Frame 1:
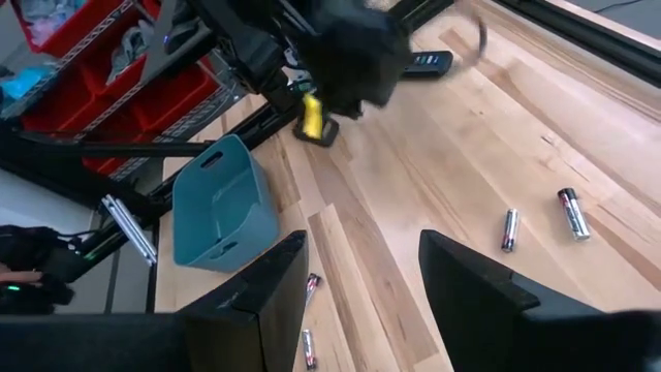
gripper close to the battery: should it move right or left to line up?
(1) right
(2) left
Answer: 1
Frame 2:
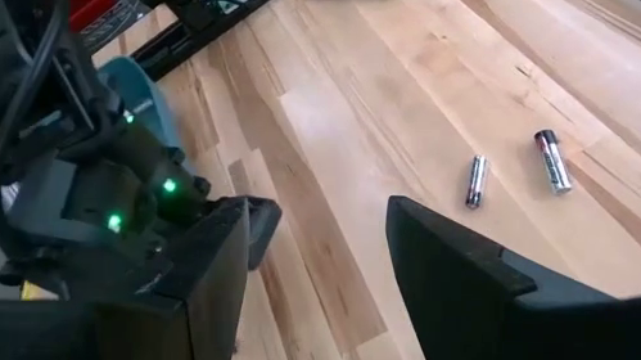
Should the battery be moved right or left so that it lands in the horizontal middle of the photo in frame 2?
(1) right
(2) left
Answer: 2
